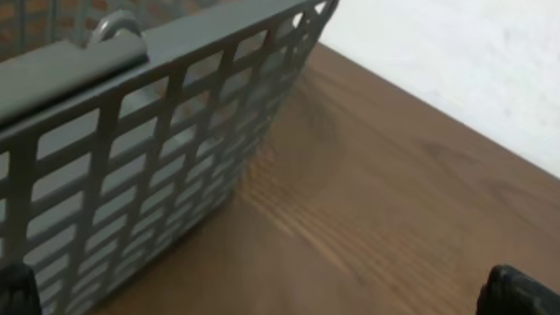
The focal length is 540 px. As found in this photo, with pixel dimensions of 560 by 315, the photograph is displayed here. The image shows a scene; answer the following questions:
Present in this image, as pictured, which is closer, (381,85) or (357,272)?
(357,272)

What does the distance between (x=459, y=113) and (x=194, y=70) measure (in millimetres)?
577

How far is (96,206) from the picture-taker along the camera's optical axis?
24.2cm

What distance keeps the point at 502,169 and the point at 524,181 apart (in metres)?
0.03

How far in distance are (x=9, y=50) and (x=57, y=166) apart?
336 mm

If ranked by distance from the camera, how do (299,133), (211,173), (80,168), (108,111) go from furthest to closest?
(299,133) → (211,173) → (80,168) → (108,111)

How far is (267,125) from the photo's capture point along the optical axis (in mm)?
389

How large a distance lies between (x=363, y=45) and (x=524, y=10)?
21.1cm

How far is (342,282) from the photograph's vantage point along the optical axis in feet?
1.57

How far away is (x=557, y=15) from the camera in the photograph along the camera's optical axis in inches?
24.63

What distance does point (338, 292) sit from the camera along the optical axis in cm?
46.9

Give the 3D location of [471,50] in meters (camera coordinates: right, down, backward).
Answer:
(0.244, -0.138, -0.690)

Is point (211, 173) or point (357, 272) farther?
point (357, 272)

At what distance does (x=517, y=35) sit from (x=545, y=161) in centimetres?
17.1

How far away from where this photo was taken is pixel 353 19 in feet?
2.45

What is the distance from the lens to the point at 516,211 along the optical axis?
628 mm

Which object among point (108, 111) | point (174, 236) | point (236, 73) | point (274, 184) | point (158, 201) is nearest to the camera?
point (108, 111)

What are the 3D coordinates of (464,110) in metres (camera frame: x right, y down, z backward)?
(0.247, -0.064, -0.731)

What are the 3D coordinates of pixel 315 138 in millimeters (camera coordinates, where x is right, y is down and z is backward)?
(39, -22, -609)

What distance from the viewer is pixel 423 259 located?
1.734 feet

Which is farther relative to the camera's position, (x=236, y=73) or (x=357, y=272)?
(x=357, y=272)

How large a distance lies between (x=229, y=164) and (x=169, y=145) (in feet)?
0.35

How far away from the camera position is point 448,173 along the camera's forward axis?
64.0 centimetres
